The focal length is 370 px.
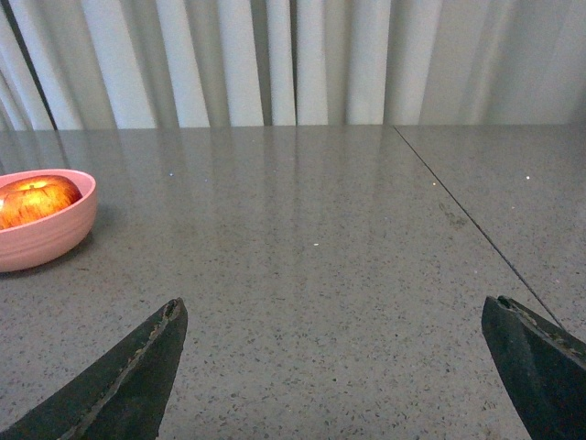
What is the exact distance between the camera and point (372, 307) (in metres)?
0.27

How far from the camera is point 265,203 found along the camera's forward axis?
423mm

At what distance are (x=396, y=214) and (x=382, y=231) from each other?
40 mm

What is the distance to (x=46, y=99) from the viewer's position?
68.4 centimetres

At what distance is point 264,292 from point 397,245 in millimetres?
139

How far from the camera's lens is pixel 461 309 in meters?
0.27

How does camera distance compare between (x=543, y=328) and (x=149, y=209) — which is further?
(x=149, y=209)

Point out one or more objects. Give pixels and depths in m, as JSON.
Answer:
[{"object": "apple", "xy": [37, 198], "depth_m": 0.310}, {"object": "bowl", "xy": [46, 234], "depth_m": 0.284}]

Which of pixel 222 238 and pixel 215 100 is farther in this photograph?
pixel 215 100

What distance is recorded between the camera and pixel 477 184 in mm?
462

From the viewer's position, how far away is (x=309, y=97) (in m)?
0.67

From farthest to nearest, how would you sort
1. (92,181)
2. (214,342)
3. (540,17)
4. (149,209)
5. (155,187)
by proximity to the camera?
(540,17) → (155,187) → (149,209) → (92,181) → (214,342)

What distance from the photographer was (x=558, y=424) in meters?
0.07

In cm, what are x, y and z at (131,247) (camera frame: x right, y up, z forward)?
(-15.5, -2.2, 34.8)

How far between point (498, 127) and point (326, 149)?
0.36m

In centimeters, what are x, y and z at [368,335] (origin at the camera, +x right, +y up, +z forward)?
(5.2, -7.6, 25.0)

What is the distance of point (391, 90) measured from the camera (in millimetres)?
690

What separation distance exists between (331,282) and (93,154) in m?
0.48
